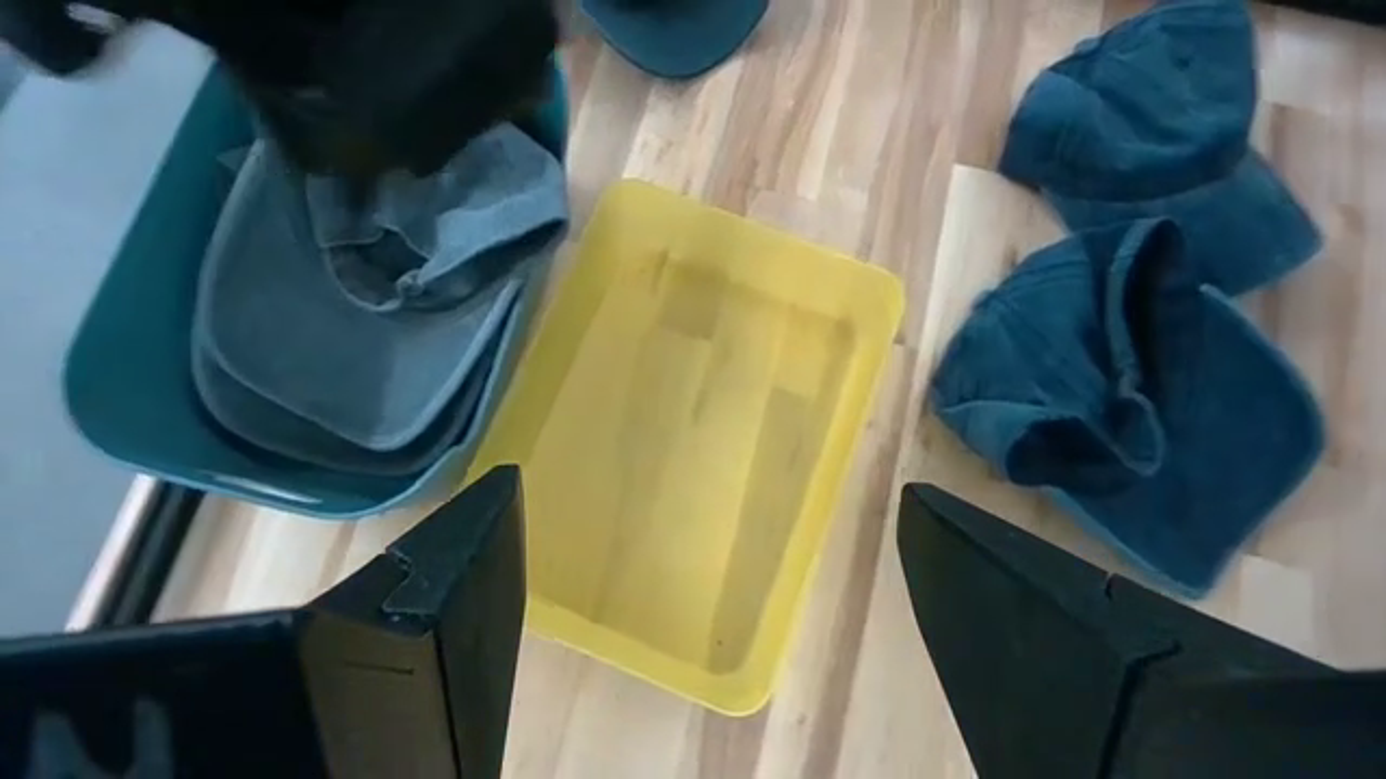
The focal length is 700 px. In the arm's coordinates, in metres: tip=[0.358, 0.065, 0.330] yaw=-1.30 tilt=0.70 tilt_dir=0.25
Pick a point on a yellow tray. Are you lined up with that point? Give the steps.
Yellow tray: pixel (715, 468)
Where the gripper would land, going straight down: (710, 617)
Gap right in the picture ≈ 0.003 m
Gap up in the picture ≈ 0.089 m
Picture right, in the arm's axes = (cos(yaw), sin(yaw)) = (cos(-1.30), sin(-1.30)) = (0.267, -0.964)
Picture up, in the arm's axes = (-sin(yaw), cos(yaw)) = (0.964, 0.267)
Move = gap right × picture right + gap up × picture up = 0.003 × (0.267, -0.964) + 0.089 × (0.964, 0.267) = (0.087, 0.021) m
Target = tip + move = (0.358, 0.065) + (0.087, 0.021) = (0.445, 0.086) m
Length of the move = √(0.087² + 0.021²) = 0.089 m
Lined up (within 0.02 m)? 0.089 ≥ 0.02, so no
